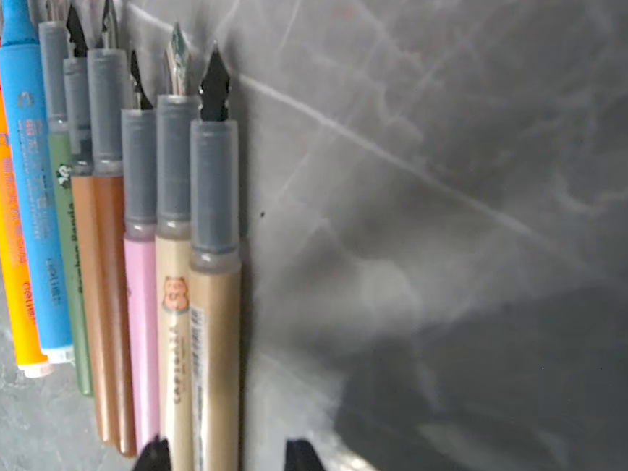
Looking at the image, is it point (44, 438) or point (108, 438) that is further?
point (44, 438)

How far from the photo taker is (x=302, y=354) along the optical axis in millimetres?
109

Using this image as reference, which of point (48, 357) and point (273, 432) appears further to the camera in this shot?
point (48, 357)

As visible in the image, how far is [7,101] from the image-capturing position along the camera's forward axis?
5.44 inches

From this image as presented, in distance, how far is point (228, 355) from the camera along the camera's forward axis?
11.2cm

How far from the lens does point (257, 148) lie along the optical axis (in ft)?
0.340

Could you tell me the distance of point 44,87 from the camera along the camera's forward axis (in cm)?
13.9

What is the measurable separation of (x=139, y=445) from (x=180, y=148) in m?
0.082

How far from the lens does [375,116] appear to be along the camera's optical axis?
8.8 cm

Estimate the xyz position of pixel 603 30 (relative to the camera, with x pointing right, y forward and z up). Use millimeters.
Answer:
(36, 69, 25)

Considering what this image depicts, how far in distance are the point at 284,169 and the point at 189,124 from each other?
0.023 metres

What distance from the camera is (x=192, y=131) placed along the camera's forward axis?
0.101 m

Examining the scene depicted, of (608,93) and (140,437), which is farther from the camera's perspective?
(140,437)

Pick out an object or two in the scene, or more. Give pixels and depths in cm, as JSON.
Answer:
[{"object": "outer tan pen", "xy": [215, 331], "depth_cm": 10.9}]

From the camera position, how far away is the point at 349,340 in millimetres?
101

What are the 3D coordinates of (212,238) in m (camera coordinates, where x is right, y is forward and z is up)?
(-0.022, 0.105, 0.000)

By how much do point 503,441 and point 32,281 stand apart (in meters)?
0.136

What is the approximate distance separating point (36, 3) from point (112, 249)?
87mm
